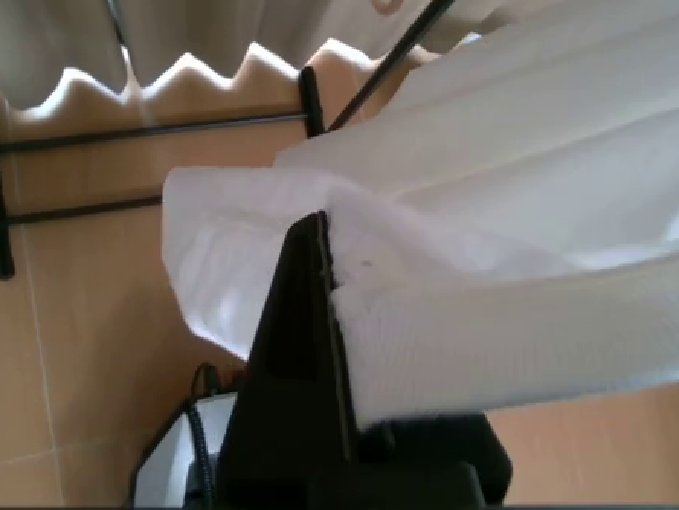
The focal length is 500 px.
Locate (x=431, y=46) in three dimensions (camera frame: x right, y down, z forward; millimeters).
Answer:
(239, -553, 1337)

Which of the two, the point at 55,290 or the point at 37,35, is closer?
the point at 37,35

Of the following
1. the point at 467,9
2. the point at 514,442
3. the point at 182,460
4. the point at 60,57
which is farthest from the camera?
the point at 514,442

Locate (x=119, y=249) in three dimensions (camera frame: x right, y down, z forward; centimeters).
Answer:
(-50.7, -1.3, 110.3)

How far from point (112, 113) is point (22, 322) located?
519 millimetres

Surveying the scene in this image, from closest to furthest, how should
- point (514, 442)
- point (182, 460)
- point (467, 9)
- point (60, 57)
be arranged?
point (182, 460)
point (60, 57)
point (467, 9)
point (514, 442)

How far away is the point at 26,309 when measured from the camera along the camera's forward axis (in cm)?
103.4

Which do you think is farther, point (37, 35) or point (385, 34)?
point (385, 34)

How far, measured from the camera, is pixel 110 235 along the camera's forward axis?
110.1 cm

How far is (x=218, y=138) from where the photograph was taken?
119.5 centimetres

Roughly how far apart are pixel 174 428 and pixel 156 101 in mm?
757

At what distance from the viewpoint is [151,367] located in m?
1.099

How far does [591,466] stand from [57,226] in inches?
58.94

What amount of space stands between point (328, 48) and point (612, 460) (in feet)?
4.435

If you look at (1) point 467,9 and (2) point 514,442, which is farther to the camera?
(2) point 514,442

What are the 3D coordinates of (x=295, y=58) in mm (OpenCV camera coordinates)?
(-111, -483, 1213)

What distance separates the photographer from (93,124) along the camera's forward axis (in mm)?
1113

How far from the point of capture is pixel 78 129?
43.39 inches

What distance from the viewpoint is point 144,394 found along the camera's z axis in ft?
3.571

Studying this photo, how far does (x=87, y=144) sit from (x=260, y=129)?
40.9 centimetres

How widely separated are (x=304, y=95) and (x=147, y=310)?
655 mm

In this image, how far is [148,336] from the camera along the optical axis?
1103 millimetres

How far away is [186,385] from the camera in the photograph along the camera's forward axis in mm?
1116
